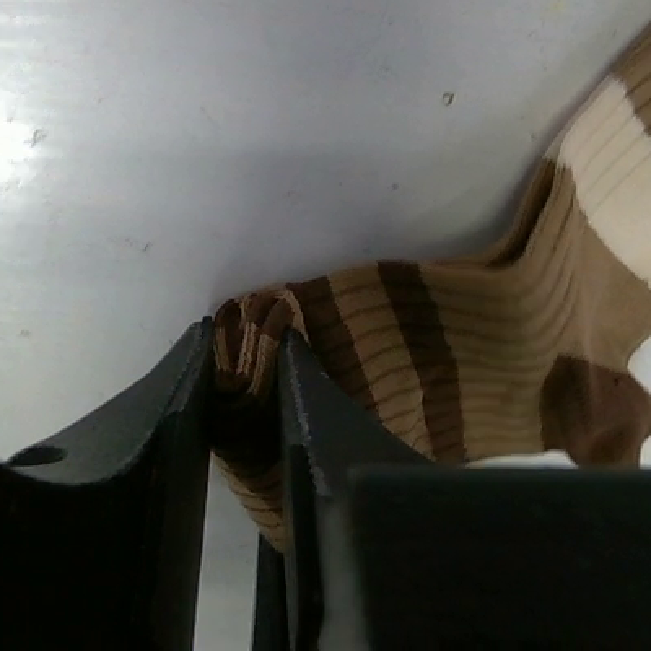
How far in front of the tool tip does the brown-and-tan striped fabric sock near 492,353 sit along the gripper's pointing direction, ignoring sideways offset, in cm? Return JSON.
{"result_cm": 0.7}
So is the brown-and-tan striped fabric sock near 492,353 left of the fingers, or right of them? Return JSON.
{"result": "right"}
